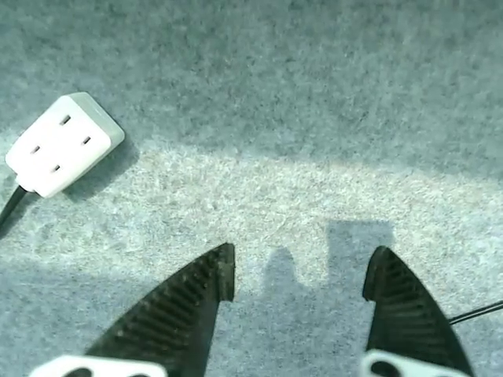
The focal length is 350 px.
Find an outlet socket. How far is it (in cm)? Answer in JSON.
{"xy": [62, 145], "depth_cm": 16.4}
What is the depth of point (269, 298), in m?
0.218
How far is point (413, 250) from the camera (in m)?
0.209
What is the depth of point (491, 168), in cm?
19.3
